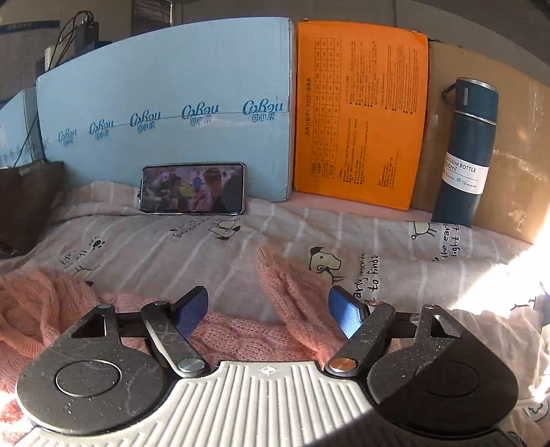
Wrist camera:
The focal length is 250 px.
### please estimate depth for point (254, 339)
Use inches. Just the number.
6.1

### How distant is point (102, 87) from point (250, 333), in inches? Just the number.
14.8

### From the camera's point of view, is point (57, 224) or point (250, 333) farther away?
point (57, 224)

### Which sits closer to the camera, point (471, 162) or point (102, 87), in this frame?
point (471, 162)

